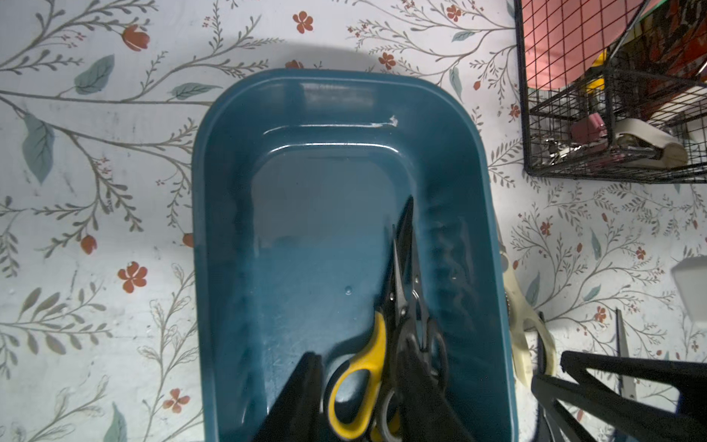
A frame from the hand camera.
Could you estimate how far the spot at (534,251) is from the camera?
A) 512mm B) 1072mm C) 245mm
C) 245mm
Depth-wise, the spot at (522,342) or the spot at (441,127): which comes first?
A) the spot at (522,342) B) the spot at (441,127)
B) the spot at (441,127)
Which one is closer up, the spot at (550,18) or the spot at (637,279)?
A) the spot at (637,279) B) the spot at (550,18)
B) the spot at (550,18)
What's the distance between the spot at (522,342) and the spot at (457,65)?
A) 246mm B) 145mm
A) 246mm
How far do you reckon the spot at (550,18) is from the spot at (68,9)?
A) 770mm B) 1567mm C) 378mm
C) 378mm
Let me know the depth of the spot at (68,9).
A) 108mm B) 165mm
B) 165mm
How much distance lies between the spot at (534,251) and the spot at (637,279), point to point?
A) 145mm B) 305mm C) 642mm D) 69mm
A) 145mm
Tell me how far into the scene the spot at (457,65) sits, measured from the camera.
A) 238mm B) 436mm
A) 238mm
